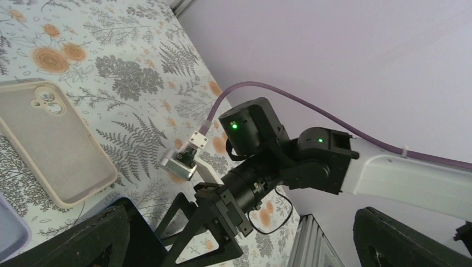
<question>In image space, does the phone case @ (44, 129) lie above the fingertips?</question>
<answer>Yes.</answer>
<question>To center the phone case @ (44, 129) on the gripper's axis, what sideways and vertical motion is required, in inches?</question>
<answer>It's 9.0 in left and 1.7 in down in the gripper's frame.</answer>
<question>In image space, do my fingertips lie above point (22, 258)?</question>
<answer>Yes.</answer>
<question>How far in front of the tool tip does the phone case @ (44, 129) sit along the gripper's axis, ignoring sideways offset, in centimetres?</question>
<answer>18.0 cm from the fingertips.</answer>
